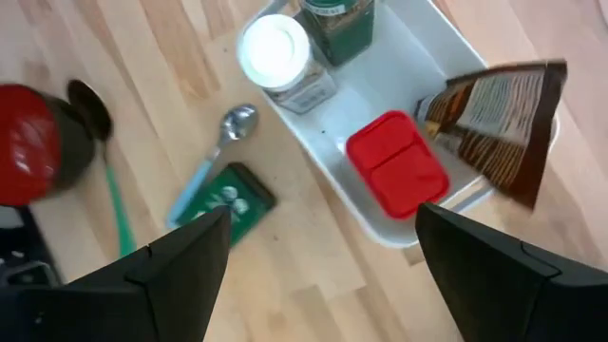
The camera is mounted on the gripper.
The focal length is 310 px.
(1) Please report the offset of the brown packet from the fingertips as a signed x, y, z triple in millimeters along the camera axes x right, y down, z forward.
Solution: (116, -49, 84)
